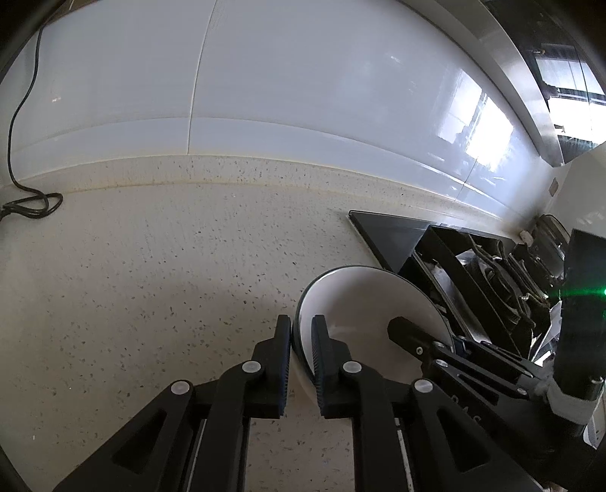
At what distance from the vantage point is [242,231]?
0.718ft

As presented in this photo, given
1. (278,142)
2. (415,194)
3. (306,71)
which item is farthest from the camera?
(415,194)

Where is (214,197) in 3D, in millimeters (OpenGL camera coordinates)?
(-101, 69, -256)

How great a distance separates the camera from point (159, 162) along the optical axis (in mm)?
241

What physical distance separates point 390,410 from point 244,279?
14.4cm

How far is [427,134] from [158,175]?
0.432m

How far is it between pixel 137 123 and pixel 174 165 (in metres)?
0.080

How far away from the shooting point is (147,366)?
0.103m

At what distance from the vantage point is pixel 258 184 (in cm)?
30.4

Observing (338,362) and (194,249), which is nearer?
(338,362)

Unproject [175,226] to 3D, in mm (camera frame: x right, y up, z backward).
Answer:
(-121, 28, -202)

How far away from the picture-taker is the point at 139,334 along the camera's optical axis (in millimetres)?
116

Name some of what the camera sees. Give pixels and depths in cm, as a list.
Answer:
- speckled counter (152, 265): 15.9 cm

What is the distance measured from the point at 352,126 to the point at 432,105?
0.544 feet

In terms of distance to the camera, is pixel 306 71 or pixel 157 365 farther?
pixel 306 71

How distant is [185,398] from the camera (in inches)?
2.23

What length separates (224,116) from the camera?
0.777 feet

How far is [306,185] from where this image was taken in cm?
33.1
